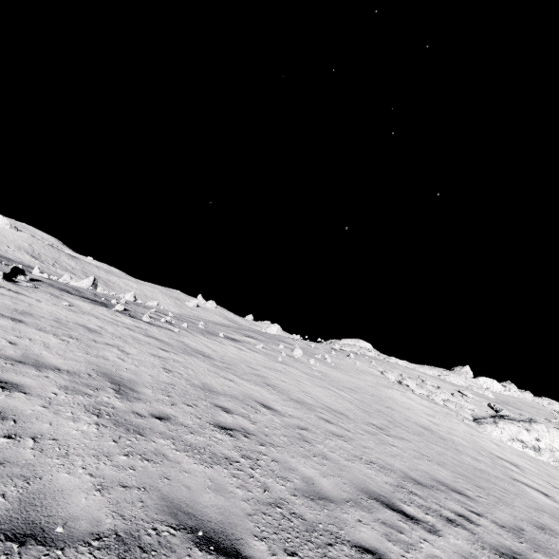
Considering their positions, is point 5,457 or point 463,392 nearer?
point 5,457

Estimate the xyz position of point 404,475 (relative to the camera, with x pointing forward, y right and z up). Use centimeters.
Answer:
(789, 321, -505)

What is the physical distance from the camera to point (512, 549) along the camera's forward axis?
6.18 m

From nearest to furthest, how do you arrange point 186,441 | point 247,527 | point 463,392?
point 247,527
point 186,441
point 463,392

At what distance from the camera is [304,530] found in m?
4.07

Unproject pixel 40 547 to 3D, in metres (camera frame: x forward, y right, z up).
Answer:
(2.46, -1.91, -2.14)

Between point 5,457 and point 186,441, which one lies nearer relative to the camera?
point 5,457

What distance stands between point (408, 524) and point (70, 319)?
414 inches

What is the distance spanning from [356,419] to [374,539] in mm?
7457

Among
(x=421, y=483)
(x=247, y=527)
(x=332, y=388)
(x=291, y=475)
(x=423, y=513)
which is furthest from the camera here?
(x=332, y=388)

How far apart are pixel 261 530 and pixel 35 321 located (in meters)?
8.13

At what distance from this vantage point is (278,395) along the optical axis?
1057 centimetres

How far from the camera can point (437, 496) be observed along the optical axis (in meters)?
7.41

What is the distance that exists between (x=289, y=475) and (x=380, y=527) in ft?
5.25

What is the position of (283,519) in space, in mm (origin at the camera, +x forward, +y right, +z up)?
(4106, 50, -3204)

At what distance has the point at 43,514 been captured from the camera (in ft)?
9.02

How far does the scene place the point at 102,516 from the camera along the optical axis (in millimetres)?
2971

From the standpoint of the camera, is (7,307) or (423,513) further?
(7,307)

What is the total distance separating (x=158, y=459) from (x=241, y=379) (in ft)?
21.4

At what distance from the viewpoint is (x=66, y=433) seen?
4042 mm

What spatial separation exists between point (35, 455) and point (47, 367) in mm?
2891

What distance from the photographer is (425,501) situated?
266 inches

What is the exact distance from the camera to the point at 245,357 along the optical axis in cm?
1488
